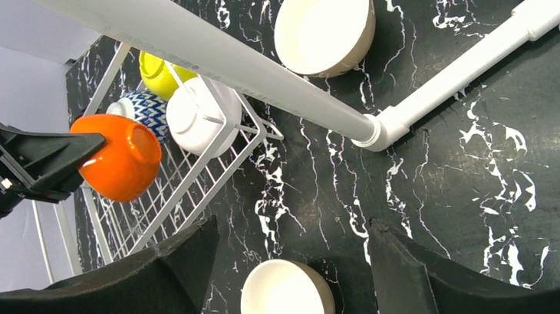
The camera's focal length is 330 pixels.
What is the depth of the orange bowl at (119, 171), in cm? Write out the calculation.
Physical size ≈ 10.3 cm
Edge pixels: (110, 115), (129, 200)
Apparent size = √((129 − 110)² + (200 − 115)²) = 87 px
Depth = focal length × physical size / apparent size = 330 × 10.3 / 87 = 39.1 cm
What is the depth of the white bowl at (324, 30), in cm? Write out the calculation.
Physical size ≈ 11.1 cm
Edge pixels: (275, 38), (372, 38)
Apparent size = 372 − 275 = 97 px
Depth = focal length × physical size / apparent size = 330 × 11.1 / 97 = 37.8 cm
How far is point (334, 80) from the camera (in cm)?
41.0
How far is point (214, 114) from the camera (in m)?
0.400
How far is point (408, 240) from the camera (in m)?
0.114
